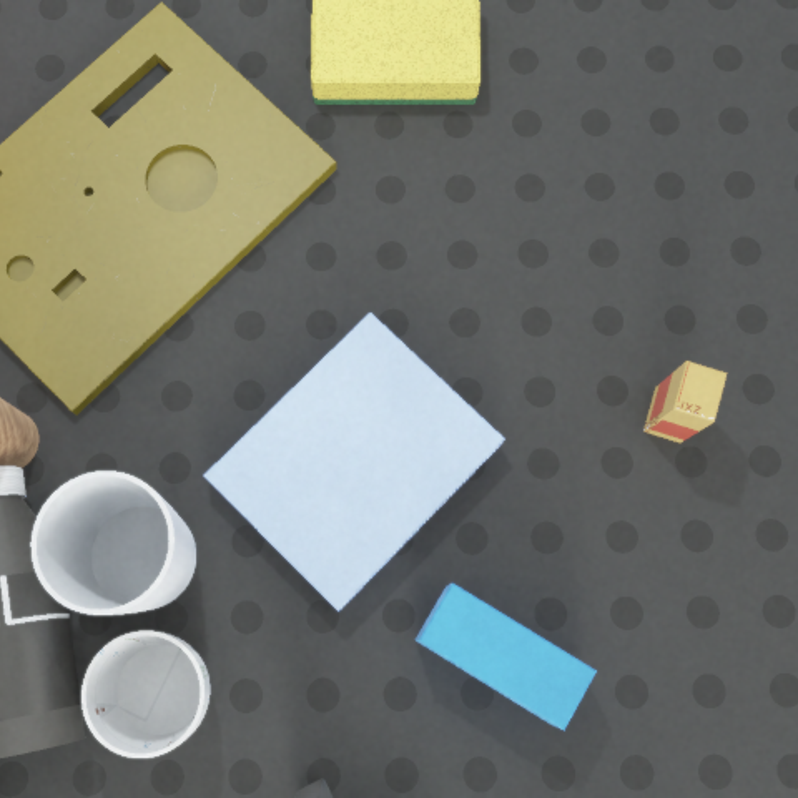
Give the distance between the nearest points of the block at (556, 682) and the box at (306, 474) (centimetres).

3 cm

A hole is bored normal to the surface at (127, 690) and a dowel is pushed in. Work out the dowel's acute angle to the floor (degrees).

89 degrees

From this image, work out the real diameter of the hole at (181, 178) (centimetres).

4 cm

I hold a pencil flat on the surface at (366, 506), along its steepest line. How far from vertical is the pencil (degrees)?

90 degrees

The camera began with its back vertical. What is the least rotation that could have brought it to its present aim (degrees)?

77 degrees

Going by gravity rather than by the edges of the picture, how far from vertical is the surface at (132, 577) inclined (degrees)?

90 degrees

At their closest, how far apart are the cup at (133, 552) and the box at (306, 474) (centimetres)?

2 cm

